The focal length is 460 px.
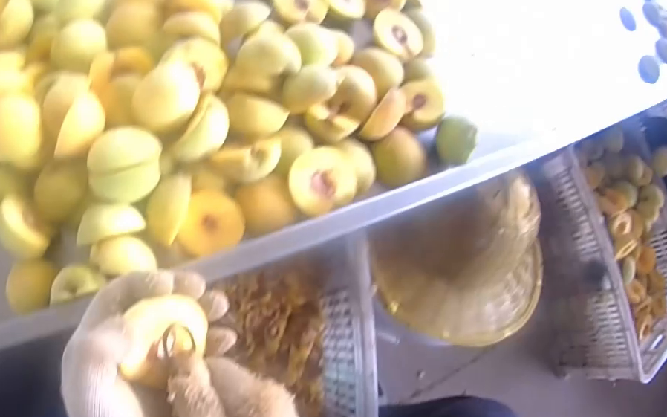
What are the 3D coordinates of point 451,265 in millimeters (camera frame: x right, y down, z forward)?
(165, 74, 615)

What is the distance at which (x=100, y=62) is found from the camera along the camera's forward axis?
38.6 centimetres

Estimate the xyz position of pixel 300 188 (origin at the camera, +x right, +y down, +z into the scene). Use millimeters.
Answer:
(-31, -18, 432)

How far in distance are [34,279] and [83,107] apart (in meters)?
0.168

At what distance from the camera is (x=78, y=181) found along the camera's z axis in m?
0.369

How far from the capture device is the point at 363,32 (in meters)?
0.585

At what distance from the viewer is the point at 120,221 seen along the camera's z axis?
36.0 centimetres

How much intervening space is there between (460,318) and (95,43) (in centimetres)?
56.9

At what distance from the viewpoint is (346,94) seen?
0.484m

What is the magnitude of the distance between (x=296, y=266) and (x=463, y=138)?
33.4cm

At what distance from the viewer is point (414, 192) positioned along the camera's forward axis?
46.4 cm

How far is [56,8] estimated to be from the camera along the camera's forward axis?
0.394 meters

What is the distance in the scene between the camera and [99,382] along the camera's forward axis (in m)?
0.233

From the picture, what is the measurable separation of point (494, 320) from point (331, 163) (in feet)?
1.220

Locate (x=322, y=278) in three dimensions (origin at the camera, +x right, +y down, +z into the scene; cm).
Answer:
(-1.6, 11.2, 74.2)

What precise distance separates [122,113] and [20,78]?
0.349ft

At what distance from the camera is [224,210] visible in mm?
423
